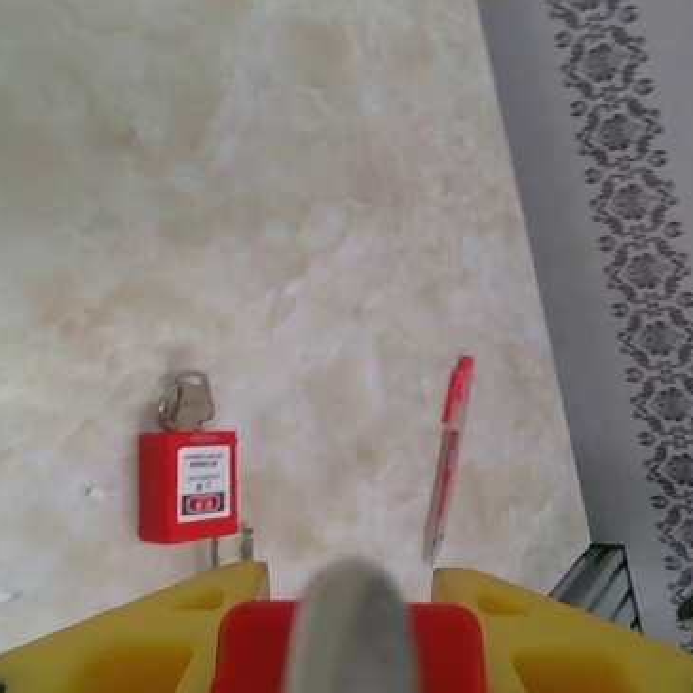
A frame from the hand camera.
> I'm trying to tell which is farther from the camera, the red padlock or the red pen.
The red pen
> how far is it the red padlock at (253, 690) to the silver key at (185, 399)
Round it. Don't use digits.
Twenty-eight centimetres
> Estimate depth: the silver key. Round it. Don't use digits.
Thirty-three centimetres
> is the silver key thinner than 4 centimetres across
Yes
